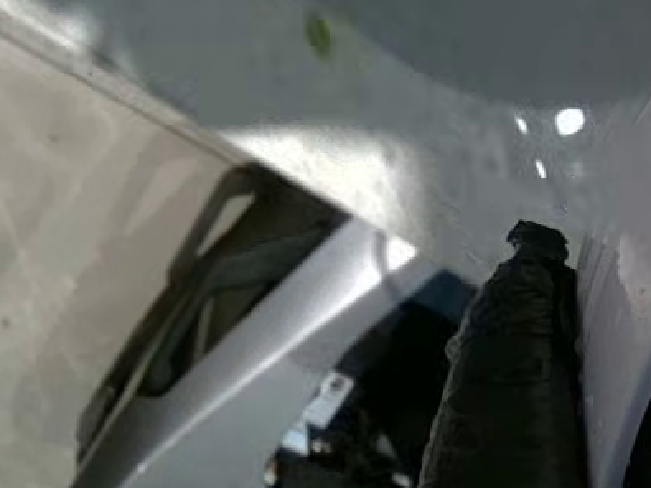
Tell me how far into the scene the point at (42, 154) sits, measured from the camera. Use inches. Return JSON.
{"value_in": 44.8}
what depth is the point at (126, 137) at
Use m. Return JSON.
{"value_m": 1.129}
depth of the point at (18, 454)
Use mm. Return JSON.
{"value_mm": 1339}
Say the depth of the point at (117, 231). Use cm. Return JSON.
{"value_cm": 119.0}
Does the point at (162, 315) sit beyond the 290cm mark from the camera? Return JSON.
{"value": false}
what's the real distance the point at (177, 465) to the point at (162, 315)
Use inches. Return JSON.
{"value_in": 9.7}
